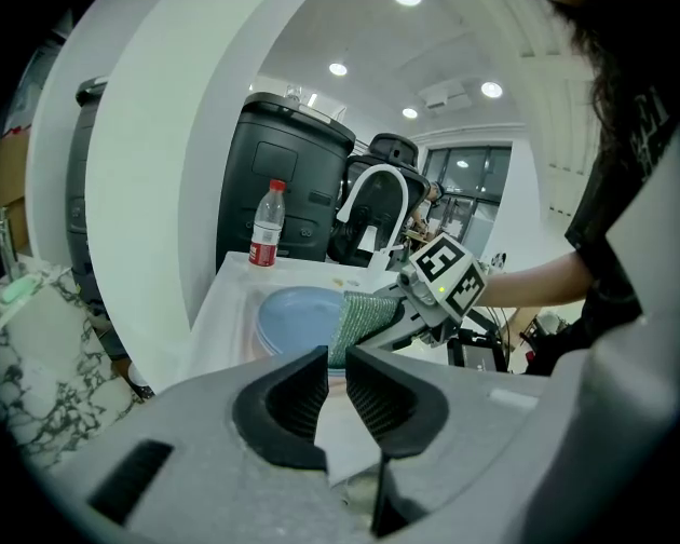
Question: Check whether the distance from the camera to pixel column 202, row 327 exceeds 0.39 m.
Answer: Nope.

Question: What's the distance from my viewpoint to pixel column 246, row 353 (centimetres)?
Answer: Approx. 19.8 cm.

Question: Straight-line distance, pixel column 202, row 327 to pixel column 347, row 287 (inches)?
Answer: Approx. 14.9 in.

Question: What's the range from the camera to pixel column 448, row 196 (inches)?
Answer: Approx. 191.1 in.

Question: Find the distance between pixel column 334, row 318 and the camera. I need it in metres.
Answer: Approx. 0.364 m.

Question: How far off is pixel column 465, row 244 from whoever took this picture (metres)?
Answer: Approx. 4.317 m.

